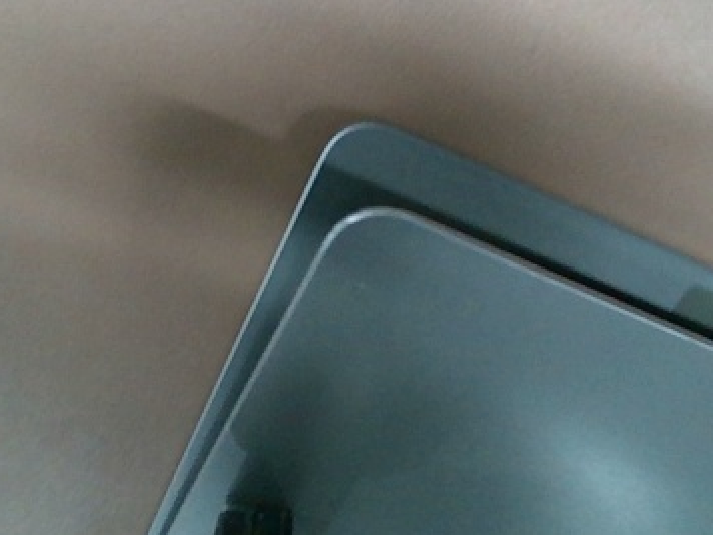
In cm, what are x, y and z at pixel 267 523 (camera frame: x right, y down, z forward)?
(-1.8, 5.1, 15.3)

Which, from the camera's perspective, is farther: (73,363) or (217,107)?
(73,363)

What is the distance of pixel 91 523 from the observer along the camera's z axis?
0.190 m

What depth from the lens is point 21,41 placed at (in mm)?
141

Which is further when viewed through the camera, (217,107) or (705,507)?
(705,507)

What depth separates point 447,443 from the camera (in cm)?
16.9

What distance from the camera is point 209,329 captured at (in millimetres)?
170

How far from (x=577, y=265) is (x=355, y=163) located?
53mm

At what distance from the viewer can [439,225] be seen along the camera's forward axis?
15.4cm

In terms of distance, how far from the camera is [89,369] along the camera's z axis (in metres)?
0.172

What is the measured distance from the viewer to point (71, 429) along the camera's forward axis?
17.8cm

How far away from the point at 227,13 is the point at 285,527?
101 millimetres

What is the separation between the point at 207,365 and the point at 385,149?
6.4cm

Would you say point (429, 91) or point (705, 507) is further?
point (705, 507)

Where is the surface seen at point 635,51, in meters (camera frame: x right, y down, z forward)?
(0.053, -0.042, 0.153)

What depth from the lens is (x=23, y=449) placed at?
0.588 ft

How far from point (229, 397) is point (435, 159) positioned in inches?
2.73

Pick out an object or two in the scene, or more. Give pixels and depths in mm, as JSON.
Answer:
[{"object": "lid", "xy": [557, 459], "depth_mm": 172}]
